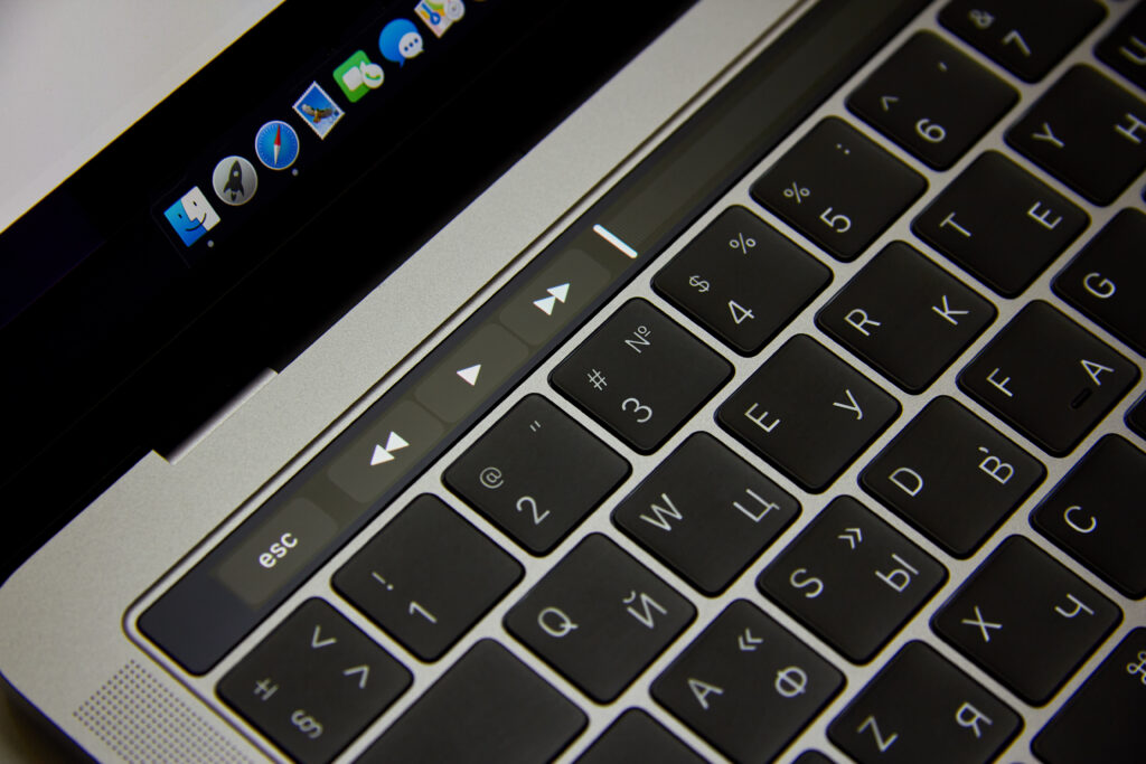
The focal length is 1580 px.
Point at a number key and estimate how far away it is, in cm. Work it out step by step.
Pixel: (932, 100)
Edge pixels: (853, 93), (1008, 107)
Apparent size = √((1008 − 853)² + (107 − 93)²) = 156 px
Real size ≈ 2.0 cm
Distance from the camera = focal length × real size / apparent size = 1580 × 2.0 / 156 = 20.3 cm
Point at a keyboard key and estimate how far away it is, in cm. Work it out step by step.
Pixel: (428, 576)
Edge pixels: (338, 592), (519, 565)
Apparent size = √((519 − 338)² + (592 − 565)²) = 183 px
Real size ≈ 2.1 cm
Distance from the camera = focal length × real size / apparent size = 1580 × 2.1 / 183 = 18.1 cm
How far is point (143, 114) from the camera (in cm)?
19.1
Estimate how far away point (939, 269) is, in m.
0.198
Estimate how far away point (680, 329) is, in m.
0.194
